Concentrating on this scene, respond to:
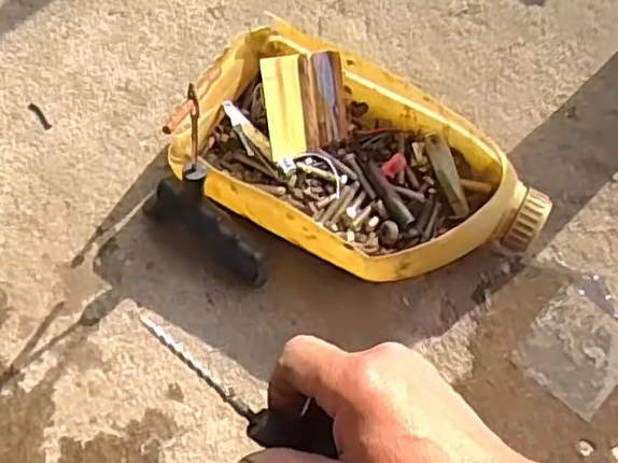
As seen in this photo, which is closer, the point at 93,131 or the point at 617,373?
the point at 617,373

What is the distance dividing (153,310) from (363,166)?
0.614ft

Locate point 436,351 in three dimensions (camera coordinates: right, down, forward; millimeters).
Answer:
(91, 85, 469)

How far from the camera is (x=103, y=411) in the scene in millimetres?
462

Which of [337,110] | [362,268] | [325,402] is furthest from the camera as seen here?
[337,110]

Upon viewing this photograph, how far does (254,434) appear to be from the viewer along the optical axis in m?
0.315

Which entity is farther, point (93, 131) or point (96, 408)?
point (93, 131)

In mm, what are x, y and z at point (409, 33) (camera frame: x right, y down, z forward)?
(81, -159, 532)

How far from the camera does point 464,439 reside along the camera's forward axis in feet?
0.922

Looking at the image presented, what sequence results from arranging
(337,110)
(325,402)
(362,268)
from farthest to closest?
(337,110), (362,268), (325,402)

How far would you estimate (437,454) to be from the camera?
270 mm

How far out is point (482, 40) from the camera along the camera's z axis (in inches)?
20.72

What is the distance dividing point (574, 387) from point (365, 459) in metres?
0.243

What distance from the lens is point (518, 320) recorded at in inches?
18.52

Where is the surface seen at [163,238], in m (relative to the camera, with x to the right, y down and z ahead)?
(-0.109, 0.005, 0.494)

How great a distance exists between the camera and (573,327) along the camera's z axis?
46.6 centimetres

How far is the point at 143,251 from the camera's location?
493 mm

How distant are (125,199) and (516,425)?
1.073ft

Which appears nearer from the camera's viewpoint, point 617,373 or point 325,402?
point 325,402

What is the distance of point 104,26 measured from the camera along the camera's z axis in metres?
0.543

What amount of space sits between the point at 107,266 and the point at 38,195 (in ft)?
0.264

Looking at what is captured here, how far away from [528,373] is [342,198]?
0.584 ft

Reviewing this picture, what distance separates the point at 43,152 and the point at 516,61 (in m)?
0.377
